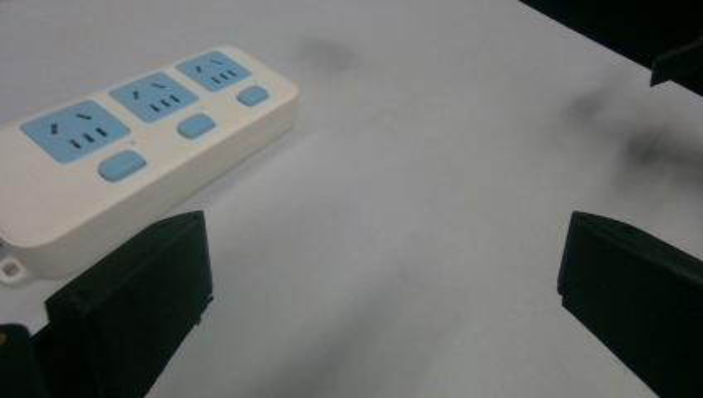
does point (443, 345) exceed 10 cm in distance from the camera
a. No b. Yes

b.

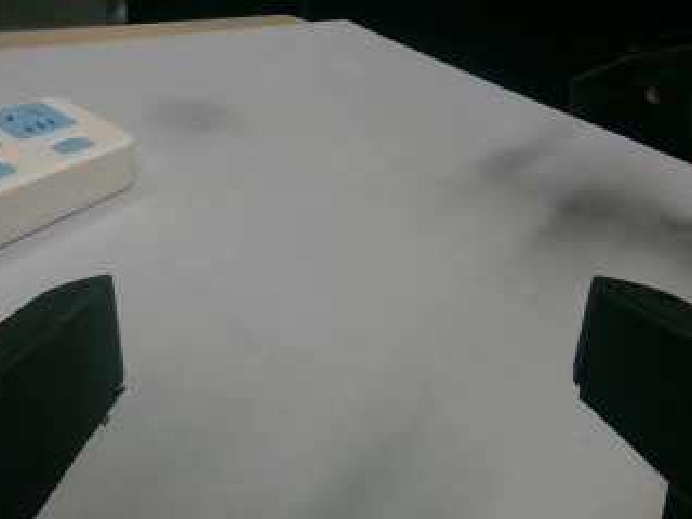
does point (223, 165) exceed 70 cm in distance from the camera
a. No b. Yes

a.

